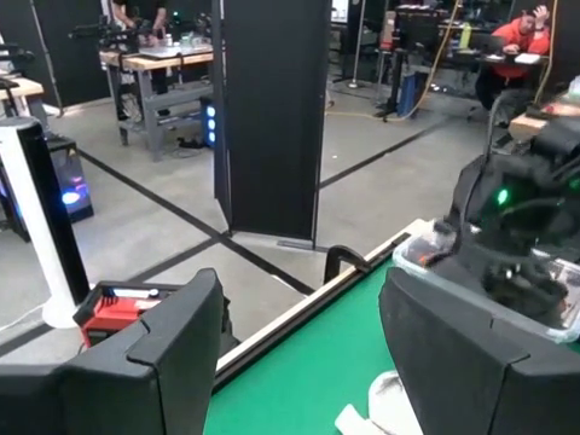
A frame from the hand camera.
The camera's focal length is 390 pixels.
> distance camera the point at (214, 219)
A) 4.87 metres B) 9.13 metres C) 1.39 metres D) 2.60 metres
D)
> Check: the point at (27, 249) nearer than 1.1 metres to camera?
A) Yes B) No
B)
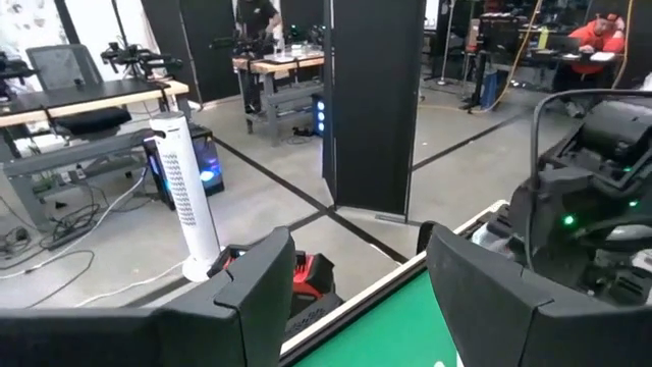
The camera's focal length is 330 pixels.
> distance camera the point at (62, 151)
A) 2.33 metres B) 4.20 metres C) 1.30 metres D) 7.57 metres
A)
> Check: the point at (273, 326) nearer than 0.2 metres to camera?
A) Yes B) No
A)
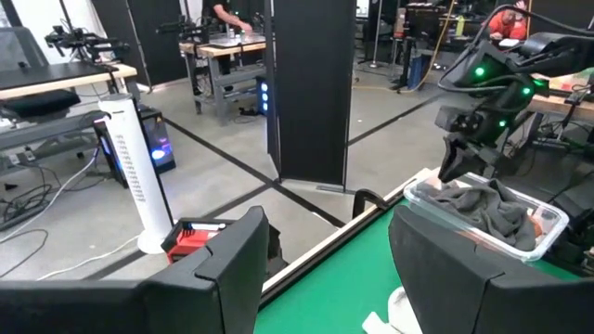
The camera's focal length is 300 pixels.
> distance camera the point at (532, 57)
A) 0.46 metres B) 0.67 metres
A)
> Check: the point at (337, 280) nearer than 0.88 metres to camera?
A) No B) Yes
B)
